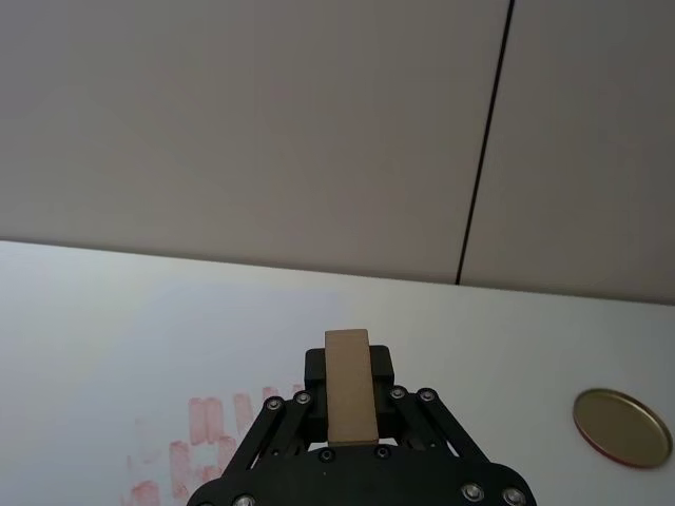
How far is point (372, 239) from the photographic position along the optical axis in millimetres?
450

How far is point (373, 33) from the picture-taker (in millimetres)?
336

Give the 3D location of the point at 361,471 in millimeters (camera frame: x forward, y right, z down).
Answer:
(112, 7, 60)

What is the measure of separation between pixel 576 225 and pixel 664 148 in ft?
0.307

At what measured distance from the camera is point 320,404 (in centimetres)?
14.6

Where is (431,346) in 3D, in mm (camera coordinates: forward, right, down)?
(389, 91, 87)

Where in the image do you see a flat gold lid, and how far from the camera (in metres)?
(622, 425), 0.323 metres

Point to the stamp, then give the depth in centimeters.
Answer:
[350, 385], 15.1 centimeters

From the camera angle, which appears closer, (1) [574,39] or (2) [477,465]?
(2) [477,465]

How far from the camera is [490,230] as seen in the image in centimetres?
42.4

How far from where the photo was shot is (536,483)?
0.289m

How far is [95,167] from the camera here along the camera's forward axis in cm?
44.7

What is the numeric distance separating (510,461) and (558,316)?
0.580ft

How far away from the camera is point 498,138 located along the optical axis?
36.9cm

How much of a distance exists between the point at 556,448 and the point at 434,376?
0.339ft

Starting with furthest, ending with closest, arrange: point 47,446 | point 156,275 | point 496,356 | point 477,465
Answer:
point 156,275
point 496,356
point 47,446
point 477,465

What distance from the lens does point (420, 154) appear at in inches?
15.28

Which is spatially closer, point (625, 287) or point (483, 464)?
point (483, 464)

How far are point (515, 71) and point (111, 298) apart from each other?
1.444 ft
